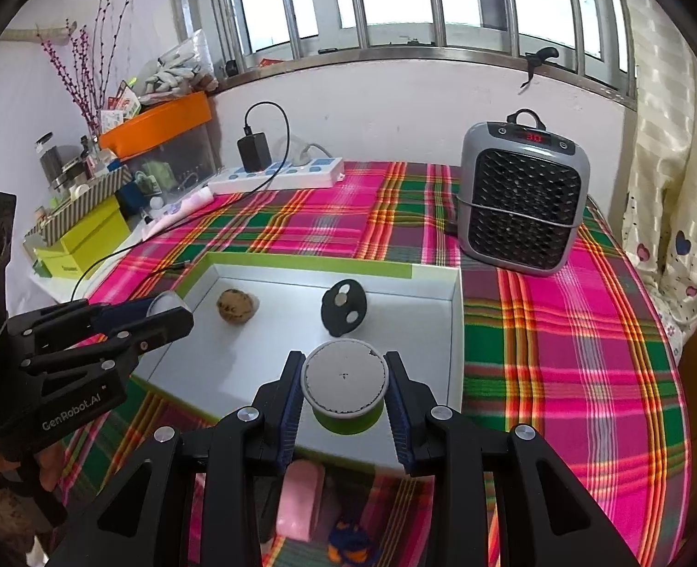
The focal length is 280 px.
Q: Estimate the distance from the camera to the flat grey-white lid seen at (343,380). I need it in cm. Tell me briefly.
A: Looks like 10.1 cm.
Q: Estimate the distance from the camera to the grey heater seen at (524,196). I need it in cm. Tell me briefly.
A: Looks like 19.0 cm.
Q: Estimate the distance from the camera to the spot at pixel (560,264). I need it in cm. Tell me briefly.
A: Looks like 20.5 cm.
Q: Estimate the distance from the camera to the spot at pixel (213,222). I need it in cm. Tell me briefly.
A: Looks like 39.2 cm.
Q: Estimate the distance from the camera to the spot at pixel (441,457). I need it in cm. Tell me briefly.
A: Looks like 6.5 cm.
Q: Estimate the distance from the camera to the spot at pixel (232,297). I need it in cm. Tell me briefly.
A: Looks like 22.3 cm.
